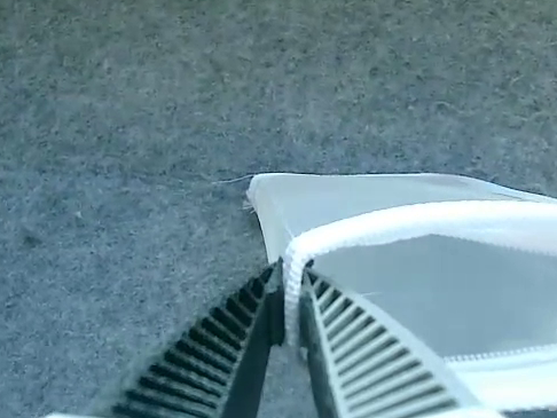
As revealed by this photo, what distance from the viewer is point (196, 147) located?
13.21 inches

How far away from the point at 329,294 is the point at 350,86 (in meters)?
0.25

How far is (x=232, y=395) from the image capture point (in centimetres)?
9.1

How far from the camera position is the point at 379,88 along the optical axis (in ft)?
1.10

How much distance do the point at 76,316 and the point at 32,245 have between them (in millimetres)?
53

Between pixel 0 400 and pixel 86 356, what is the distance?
5.2cm

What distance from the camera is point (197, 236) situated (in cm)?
32.0

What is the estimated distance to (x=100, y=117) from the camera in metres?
0.35

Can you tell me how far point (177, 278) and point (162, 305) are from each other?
0.02m

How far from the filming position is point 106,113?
1.140ft

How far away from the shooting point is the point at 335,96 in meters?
0.34

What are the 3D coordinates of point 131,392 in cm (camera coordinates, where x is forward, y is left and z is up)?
(8.6, 2.4, -2.9)

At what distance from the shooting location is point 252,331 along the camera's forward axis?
10.6 cm

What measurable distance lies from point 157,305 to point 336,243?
0.21m

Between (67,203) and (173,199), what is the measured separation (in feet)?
0.22

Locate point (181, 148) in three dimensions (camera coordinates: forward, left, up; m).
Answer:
(0.336, 0.062, 0.039)

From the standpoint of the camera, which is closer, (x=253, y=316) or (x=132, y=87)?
(x=253, y=316)

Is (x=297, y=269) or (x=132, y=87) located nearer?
(x=297, y=269)

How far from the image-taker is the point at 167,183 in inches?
13.01

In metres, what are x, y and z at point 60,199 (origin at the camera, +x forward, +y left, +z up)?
(0.334, 0.136, 0.006)
